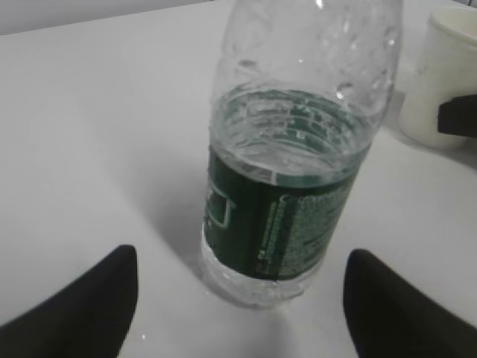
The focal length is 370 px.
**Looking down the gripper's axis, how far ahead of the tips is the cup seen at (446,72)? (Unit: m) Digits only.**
0.16

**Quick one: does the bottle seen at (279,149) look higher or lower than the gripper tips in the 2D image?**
higher

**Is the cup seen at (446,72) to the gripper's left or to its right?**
right

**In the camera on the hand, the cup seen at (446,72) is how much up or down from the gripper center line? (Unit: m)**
up 0.04

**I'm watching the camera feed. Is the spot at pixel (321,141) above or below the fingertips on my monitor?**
above

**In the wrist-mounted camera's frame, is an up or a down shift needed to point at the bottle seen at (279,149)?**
up

